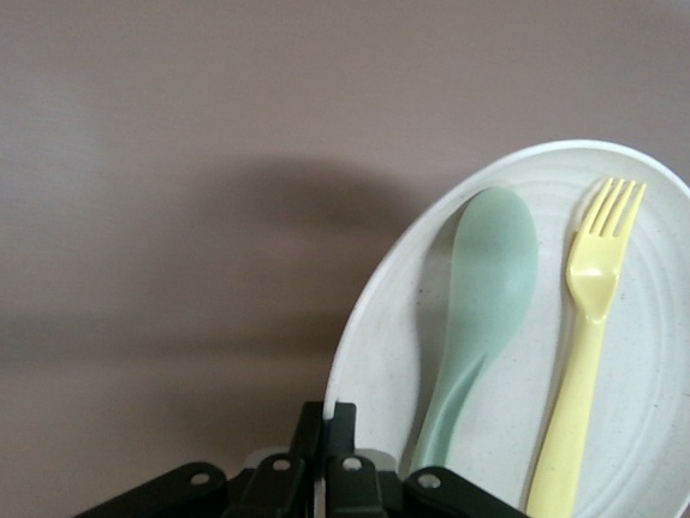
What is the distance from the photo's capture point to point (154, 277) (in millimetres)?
267

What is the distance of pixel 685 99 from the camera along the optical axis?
1.134 ft

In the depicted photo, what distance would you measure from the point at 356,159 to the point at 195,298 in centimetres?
12.7

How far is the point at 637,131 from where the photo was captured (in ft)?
1.11

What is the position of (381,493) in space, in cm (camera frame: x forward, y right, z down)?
(11.1, 0.9, 5.7)

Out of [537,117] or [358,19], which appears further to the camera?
[537,117]

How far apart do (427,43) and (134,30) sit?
0.17m

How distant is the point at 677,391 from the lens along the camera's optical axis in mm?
212

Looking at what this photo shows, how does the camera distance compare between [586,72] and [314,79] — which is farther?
[586,72]

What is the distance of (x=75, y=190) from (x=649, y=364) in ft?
0.98

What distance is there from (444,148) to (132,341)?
0.732ft

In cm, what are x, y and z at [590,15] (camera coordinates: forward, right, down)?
(31.4, 16.7, -16.6)

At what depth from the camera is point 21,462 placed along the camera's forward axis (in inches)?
10.33

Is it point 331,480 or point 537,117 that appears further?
point 537,117

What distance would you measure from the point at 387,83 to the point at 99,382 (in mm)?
244

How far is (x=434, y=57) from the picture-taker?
29.0 centimetres

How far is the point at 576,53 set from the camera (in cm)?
31.6

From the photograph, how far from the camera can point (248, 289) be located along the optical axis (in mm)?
282

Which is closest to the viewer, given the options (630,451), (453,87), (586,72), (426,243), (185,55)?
(426,243)

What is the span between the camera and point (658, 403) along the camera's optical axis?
214 mm

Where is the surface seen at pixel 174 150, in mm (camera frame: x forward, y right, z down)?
(260, -93, -59)

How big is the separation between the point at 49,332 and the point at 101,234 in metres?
0.06

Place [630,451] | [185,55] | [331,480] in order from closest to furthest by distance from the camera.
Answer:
1. [331,480]
2. [630,451]
3. [185,55]
